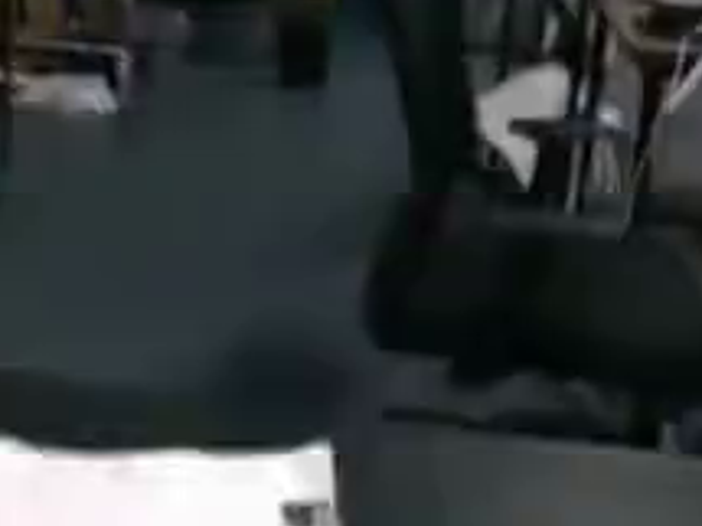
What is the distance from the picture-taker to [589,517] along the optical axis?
0.510 m

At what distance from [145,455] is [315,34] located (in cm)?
497.8

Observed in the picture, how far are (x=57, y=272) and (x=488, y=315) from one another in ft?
5.960

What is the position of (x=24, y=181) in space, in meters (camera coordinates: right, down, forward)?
(-1.159, -0.285, 3.816)

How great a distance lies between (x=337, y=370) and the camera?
102.01 inches

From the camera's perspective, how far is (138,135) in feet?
14.603

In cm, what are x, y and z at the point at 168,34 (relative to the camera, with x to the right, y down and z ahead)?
(-98.7, -122.3, 585.1)

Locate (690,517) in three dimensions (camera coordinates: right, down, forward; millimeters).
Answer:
(167, 125, 513)

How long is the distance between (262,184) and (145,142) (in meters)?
0.739

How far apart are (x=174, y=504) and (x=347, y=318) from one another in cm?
236.2

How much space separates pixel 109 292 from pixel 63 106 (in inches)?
82.80

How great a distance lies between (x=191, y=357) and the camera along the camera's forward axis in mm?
2610

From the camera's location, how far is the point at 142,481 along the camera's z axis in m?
0.524

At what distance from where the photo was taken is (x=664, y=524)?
0.506 metres

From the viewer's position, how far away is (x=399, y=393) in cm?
248.4

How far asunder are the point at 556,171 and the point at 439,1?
1.509ft

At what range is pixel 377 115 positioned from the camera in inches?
194.52

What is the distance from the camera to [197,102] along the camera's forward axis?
16.526ft
